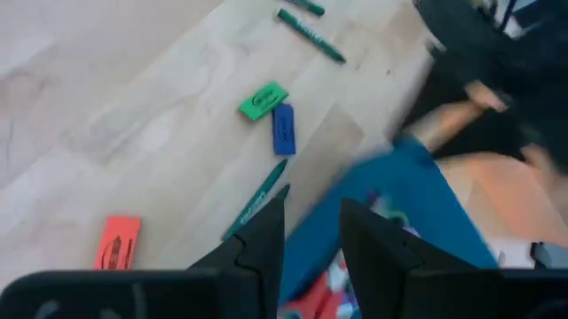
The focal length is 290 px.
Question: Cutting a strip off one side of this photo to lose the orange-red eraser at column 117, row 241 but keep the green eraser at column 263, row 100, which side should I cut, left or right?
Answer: left

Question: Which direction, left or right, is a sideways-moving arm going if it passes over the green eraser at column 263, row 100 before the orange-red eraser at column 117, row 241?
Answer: left

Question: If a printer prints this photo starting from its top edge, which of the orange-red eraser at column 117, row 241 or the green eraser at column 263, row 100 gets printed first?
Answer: the green eraser

